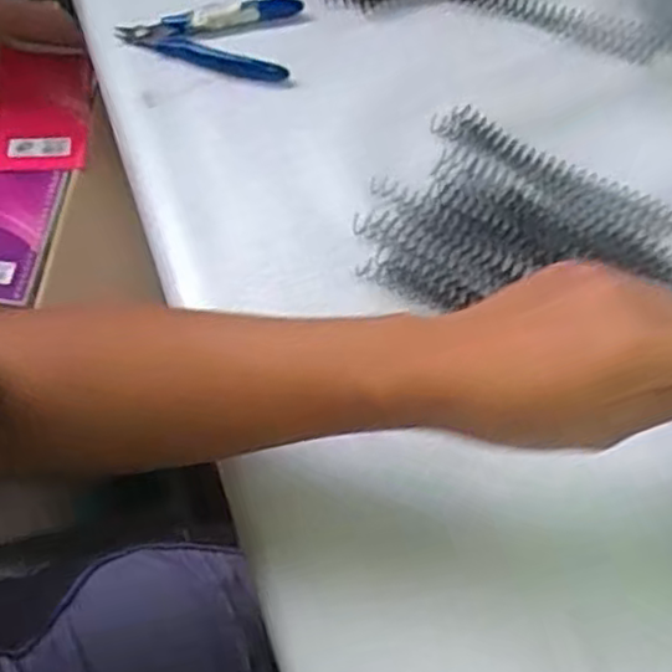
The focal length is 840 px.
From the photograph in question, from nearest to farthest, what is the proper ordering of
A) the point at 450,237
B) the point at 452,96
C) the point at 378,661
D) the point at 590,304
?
the point at 590,304 < the point at 378,661 < the point at 450,237 < the point at 452,96

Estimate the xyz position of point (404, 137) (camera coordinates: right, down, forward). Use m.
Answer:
(0.041, -0.123, 0.535)

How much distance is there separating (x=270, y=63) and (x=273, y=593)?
0.345 metres

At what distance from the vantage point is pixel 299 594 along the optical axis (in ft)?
1.305

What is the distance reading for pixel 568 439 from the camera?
330mm

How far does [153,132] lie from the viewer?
1.757ft

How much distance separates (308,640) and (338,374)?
138 mm

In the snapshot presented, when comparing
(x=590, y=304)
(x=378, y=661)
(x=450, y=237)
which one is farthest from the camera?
(x=450, y=237)

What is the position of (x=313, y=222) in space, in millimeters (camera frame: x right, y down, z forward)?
(-15, -67, 507)

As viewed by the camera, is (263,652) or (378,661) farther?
(263,652)

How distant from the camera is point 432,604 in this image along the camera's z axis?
39.4 cm

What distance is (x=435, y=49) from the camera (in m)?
0.585

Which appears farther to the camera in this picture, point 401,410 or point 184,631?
point 184,631

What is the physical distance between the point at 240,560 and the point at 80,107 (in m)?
0.408

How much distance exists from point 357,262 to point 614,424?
204 millimetres

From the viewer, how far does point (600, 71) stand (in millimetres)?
581

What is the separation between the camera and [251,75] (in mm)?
560

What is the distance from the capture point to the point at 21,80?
0.730 m

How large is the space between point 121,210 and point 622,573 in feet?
1.818

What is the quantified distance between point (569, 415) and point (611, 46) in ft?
1.179

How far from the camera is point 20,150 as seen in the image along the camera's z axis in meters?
0.670

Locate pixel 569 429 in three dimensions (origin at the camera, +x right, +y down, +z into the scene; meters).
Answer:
(0.087, 0.036, 0.328)

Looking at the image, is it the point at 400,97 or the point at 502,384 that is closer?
the point at 502,384
